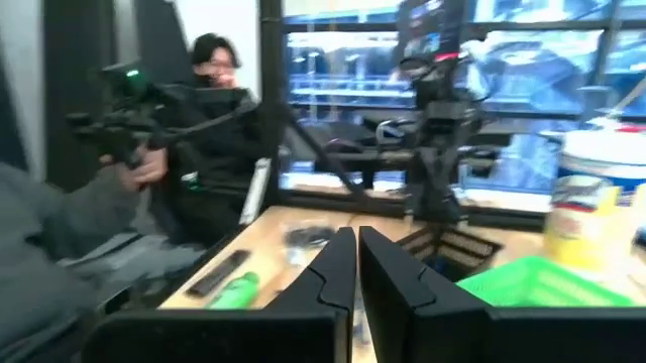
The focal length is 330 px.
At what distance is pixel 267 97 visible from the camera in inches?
26.70

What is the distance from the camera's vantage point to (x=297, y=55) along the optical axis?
3.266 meters

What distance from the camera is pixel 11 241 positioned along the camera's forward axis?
55.4 centimetres

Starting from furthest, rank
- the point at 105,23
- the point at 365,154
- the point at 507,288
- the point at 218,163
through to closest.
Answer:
the point at 105,23
the point at 218,163
the point at 365,154
the point at 507,288

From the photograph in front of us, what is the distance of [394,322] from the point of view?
68 millimetres

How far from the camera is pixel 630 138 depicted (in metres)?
0.441

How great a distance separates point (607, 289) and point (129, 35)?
9.027 feet

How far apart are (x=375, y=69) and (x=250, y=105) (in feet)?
8.115

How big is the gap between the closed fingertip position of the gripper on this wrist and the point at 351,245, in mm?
22

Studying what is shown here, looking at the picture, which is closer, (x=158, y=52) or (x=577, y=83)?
(x=158, y=52)

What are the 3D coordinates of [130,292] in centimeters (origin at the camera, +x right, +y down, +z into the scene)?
(-21.8, 12.2, 35.7)

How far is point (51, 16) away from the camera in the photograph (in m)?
2.138

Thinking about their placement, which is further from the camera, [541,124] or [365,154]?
[541,124]

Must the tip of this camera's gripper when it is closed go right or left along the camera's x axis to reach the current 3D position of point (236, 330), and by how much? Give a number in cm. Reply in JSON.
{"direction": "left", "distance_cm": 2.0}

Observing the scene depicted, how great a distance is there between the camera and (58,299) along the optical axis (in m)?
0.570

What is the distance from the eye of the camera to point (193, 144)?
0.796m

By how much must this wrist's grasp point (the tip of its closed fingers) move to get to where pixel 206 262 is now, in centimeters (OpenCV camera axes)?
(-20.0, 10.6, 39.4)

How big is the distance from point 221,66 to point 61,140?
1.590 meters

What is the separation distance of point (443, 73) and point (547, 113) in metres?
3.275

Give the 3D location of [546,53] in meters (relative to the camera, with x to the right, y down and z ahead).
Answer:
(2.035, -1.201, 3.046)

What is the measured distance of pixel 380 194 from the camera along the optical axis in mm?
793

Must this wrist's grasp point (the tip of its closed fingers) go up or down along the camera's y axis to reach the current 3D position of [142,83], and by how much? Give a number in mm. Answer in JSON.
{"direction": "up", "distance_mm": 222}

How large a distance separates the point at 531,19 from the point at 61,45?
380.1cm

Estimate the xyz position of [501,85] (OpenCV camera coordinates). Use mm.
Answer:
(1684, -950, 3197)

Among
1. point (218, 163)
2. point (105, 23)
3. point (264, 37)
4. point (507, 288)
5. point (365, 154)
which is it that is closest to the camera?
point (507, 288)

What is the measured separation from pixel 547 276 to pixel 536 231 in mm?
261
